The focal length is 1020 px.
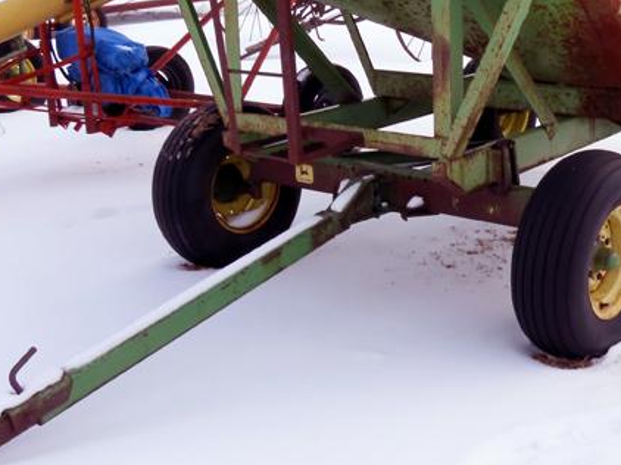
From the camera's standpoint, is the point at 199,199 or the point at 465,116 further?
the point at 199,199

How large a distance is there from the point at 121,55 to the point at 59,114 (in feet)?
1.70

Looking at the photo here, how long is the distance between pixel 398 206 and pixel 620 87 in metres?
0.99

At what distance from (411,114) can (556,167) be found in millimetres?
1523

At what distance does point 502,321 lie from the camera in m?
3.83

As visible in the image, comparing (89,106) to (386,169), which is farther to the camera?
(89,106)

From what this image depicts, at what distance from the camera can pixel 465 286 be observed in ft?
13.8

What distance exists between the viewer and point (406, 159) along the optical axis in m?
4.16

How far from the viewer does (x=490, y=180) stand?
3.53m

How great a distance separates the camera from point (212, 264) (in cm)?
448

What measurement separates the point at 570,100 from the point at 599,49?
0.48 metres

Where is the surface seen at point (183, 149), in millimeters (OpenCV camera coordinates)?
(-521, -346, 4326)

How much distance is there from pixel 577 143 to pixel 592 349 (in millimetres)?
1041

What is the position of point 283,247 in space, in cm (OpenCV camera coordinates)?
(-9, 5, 339)

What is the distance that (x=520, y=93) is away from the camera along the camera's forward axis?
428 centimetres

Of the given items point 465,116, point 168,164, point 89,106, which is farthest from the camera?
point 89,106

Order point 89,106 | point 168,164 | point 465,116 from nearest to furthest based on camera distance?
point 465,116 → point 168,164 → point 89,106

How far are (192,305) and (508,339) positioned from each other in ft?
3.92

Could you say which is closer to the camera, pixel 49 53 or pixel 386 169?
pixel 386 169

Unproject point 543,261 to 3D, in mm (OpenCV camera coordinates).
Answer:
(749, 94, 3248)

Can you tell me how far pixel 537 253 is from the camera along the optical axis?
3.26m

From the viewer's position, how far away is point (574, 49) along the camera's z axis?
365cm

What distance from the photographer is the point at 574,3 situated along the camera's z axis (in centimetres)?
327
